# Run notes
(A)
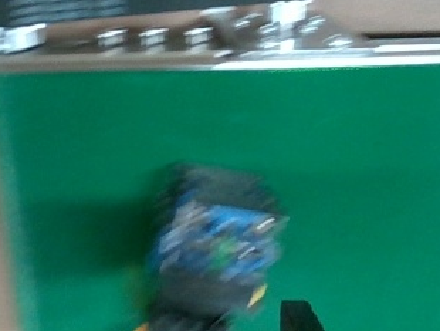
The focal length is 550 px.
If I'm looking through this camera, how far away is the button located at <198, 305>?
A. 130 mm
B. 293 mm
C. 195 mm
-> C. 195 mm
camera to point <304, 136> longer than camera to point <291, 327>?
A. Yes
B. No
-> A. Yes
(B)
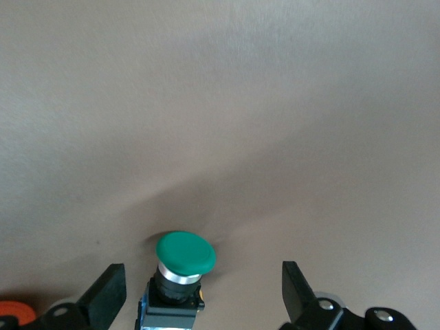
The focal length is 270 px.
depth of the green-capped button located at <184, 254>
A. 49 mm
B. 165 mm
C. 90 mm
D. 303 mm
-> B. 165 mm
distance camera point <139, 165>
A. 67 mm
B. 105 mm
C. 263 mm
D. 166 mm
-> D. 166 mm
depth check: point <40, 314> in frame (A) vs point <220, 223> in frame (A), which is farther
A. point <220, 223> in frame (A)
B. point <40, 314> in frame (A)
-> B. point <40, 314> in frame (A)
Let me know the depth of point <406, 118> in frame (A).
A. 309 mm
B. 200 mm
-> B. 200 mm
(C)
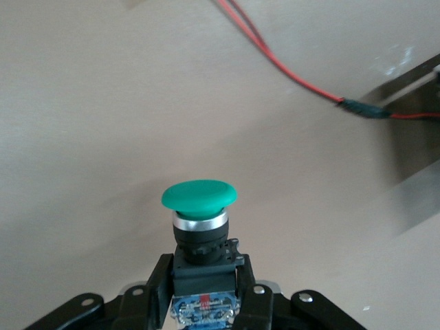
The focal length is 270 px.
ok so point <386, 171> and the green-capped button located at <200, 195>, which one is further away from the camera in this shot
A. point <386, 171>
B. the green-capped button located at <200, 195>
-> A. point <386, 171>
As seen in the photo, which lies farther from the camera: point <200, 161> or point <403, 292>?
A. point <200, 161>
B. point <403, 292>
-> B. point <403, 292>
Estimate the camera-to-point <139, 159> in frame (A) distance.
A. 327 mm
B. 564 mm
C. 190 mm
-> C. 190 mm
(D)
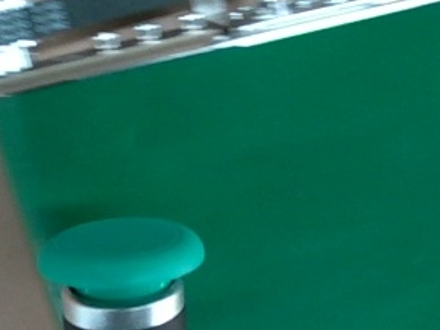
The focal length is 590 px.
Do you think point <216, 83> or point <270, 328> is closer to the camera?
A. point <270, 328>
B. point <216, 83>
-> B. point <216, 83>
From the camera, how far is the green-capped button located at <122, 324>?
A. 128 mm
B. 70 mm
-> A. 128 mm
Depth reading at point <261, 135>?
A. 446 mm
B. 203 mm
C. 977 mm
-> B. 203 mm
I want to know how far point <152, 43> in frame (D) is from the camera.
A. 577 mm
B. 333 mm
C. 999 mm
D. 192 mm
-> D. 192 mm
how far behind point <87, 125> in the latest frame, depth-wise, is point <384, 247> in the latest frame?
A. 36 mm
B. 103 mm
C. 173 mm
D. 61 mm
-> A. 36 mm
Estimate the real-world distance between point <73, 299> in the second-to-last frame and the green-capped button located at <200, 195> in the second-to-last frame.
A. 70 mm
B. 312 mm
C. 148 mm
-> A. 70 mm
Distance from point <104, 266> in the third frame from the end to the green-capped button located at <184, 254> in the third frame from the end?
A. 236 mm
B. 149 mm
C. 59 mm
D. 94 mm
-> C. 59 mm
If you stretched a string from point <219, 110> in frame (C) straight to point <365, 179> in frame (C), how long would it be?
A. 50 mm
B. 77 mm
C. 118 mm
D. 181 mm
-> D. 181 mm
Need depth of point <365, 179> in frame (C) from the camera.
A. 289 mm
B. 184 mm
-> A. 289 mm
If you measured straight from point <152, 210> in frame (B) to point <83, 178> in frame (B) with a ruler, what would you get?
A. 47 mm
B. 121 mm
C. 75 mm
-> A. 47 mm
